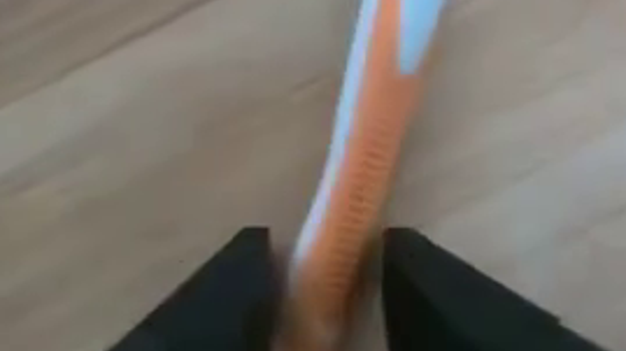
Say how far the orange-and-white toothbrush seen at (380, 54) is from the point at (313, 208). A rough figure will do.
24 mm
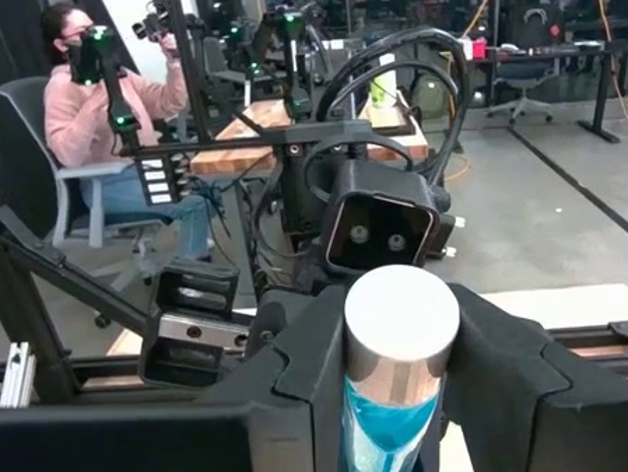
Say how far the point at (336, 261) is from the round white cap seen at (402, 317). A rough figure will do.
141 mm
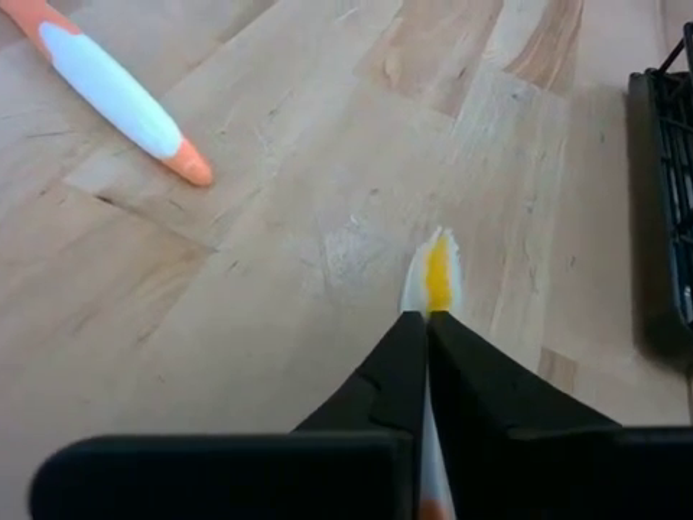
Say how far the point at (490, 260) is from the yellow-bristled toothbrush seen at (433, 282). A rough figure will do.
21 mm
